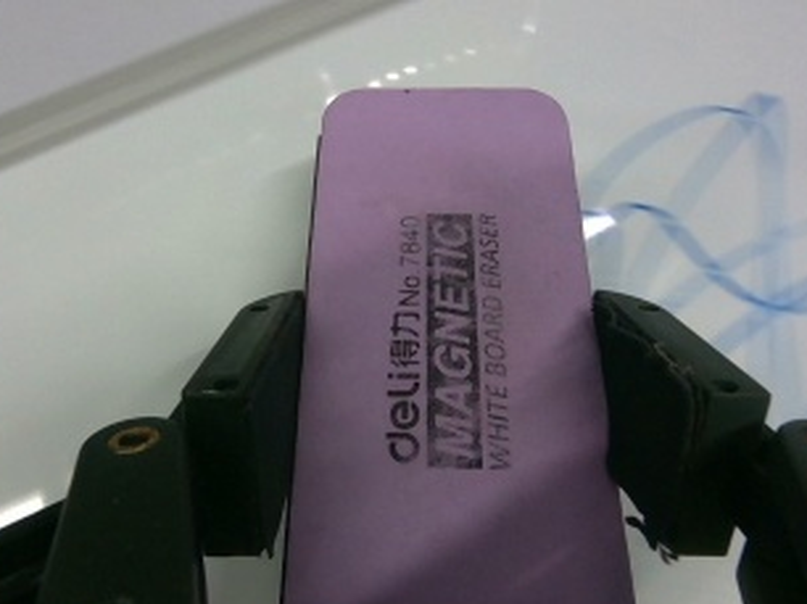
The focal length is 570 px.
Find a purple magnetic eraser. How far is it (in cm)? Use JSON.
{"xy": [457, 534], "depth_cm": 7.7}
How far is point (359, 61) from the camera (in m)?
0.161
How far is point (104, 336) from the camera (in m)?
0.130
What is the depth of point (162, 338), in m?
0.129
